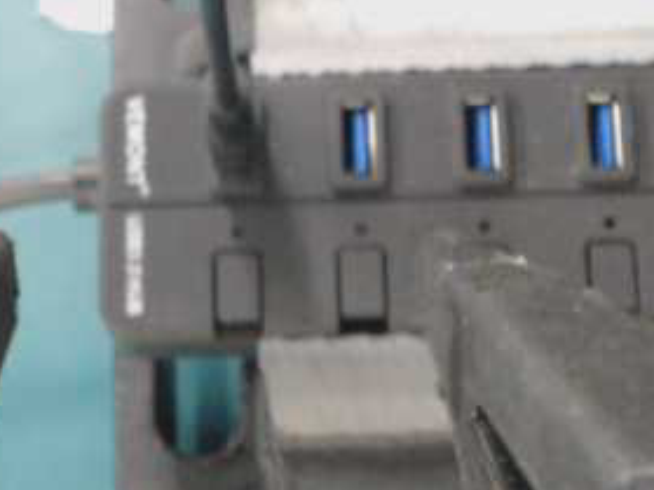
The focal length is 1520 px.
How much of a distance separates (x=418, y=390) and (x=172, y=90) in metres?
0.065

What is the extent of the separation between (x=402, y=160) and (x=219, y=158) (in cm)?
3.1

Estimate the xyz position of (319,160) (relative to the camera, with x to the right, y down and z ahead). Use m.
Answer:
(-0.001, -0.014, 0.255)

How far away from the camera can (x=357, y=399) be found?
0.247 m

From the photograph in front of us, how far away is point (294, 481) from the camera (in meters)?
0.252

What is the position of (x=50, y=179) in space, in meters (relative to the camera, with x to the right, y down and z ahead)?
(-0.048, -0.011, 0.263)

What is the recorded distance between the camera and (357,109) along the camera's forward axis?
0.258 metres

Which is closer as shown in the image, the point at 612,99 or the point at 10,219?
the point at 612,99

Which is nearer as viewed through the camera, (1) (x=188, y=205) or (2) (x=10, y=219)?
(1) (x=188, y=205)

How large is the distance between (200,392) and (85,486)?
29 mm

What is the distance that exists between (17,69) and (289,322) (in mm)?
103

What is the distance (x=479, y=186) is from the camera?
0.831ft

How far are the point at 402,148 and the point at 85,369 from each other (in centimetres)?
8.7

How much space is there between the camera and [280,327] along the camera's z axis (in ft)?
0.818

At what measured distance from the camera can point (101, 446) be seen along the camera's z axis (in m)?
0.300

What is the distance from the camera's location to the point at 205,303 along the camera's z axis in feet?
0.818

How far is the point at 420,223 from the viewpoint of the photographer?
0.830 ft

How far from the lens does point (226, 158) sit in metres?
0.245

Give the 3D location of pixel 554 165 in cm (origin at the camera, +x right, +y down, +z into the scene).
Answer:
(3.8, -1.3, 25.6)

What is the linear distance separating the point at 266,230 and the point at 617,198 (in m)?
0.058
